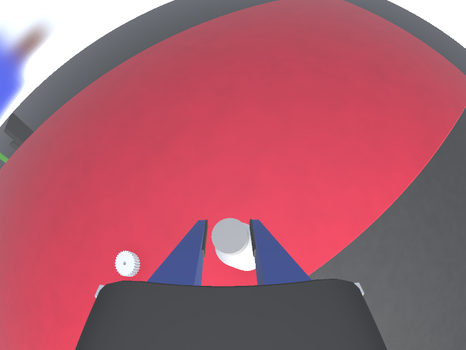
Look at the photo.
The distance from the fingertips to the gear is 28.1 centimetres.
Aligning the fingers with the bottle, as seen in the wrist camera, takes a vertical move of 5.3 centimetres down.
Along the gripper's pointing direction, the bottle lies ahead of the fingertips by 3.9 centimetres.
The surface at column 377, row 119 is positioned to the gripper's right.
To center the surface at column 226, row 234 on the tool axis, the gripper moves 0.2 centimetres left and 4.9 centimetres down.
